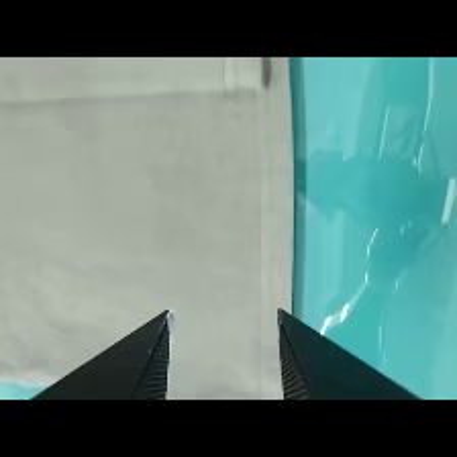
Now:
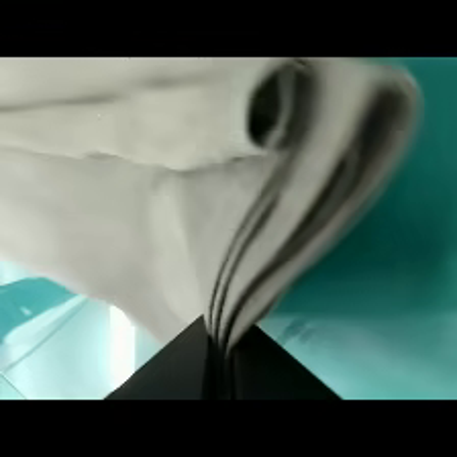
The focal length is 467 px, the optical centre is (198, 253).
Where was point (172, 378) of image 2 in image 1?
on the gripper
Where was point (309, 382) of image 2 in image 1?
on the gripper
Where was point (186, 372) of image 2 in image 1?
on the gripper
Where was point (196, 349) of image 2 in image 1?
on the gripper
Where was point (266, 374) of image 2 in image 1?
on the gripper
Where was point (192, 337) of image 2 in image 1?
on the gripper
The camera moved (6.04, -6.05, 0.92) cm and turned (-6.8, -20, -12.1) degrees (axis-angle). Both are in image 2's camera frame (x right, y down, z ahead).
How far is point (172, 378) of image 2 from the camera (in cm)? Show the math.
In image 1: it moves with the camera, so can't triangulate
Depth by eye ≈ 11.4 cm
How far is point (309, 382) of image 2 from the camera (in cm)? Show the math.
In image 1: it moves with the camera, so can't triangulate
Depth by eye ≈ 11.0 cm
